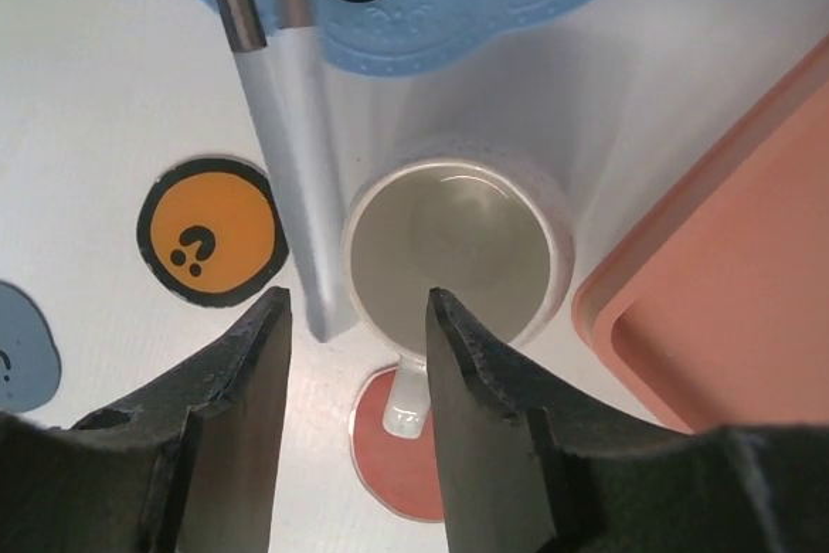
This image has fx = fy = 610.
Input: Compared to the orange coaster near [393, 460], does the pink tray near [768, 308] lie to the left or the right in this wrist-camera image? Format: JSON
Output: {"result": "right"}
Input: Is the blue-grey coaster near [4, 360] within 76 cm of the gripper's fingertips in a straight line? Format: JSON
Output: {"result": true}
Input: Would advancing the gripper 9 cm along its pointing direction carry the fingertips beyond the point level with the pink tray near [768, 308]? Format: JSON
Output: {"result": true}
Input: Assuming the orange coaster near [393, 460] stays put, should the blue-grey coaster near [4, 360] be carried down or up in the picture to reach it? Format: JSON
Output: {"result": "down"}
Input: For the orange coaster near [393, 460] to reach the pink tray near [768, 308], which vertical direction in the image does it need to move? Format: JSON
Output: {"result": "up"}
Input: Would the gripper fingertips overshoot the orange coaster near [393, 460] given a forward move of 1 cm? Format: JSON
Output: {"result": false}
